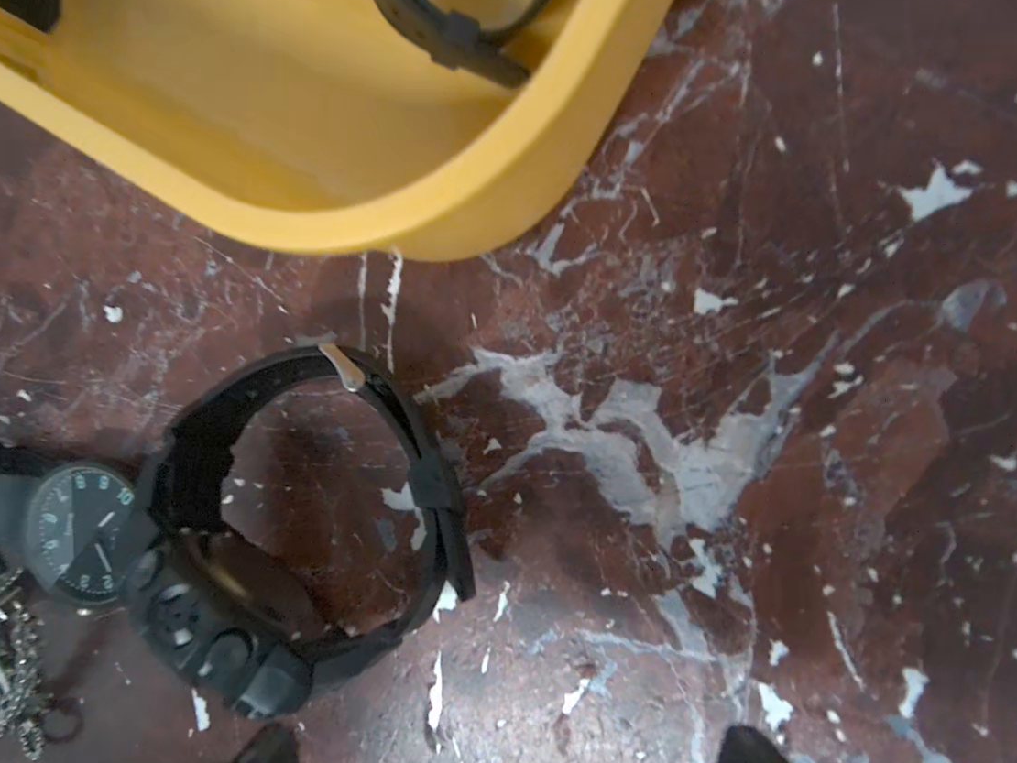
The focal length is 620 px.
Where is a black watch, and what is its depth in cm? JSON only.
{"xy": [226, 619], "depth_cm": 12.2}
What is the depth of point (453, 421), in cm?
16.1
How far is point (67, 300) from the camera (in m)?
0.194
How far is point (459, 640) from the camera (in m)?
0.160
